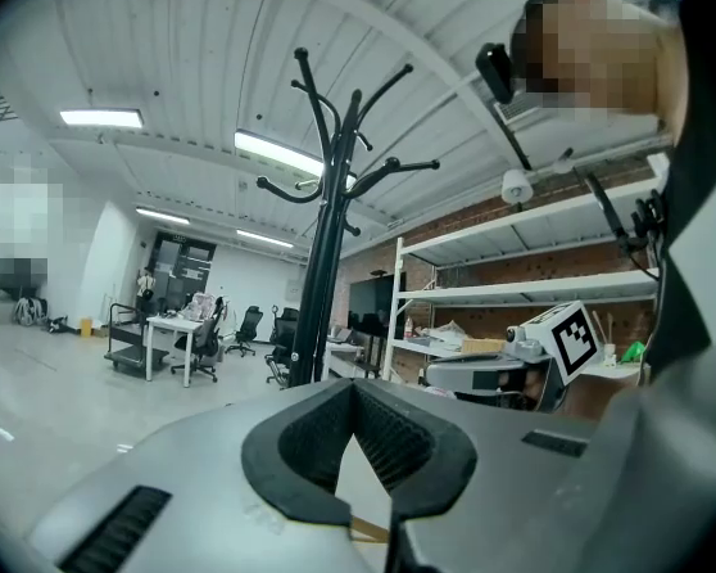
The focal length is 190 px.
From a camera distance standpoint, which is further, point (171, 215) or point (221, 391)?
point (171, 215)

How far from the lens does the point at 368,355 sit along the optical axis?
8.023ft

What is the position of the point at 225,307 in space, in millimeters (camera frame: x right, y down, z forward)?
(-1788, 288, 2267)

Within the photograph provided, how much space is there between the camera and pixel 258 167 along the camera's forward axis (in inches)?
78.77

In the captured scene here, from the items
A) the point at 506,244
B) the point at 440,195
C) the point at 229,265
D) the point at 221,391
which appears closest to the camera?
the point at 506,244

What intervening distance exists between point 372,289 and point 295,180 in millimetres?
1756

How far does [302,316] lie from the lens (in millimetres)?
271

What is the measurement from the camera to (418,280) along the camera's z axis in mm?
2335

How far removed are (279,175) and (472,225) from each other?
93.26 inches

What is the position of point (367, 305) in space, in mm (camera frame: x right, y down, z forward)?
(129, 247, 2550)

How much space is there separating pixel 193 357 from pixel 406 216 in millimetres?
3857

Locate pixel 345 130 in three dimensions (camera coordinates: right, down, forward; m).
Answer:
(-0.021, -0.320, 0.332)

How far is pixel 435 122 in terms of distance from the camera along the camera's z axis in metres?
1.358

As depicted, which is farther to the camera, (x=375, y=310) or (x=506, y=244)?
(x=375, y=310)

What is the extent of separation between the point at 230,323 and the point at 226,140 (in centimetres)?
232.4

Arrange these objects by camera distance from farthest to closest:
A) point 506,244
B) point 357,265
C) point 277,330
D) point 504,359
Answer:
point 357,265 > point 277,330 > point 506,244 > point 504,359

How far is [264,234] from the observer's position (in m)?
3.859

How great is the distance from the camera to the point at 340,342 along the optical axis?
3.016 m

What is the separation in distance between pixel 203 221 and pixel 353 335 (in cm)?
423.6

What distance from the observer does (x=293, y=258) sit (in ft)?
16.637

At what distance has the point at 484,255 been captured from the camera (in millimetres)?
1592

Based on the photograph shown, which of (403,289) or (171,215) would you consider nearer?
(403,289)

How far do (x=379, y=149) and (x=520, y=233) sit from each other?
60.30 inches
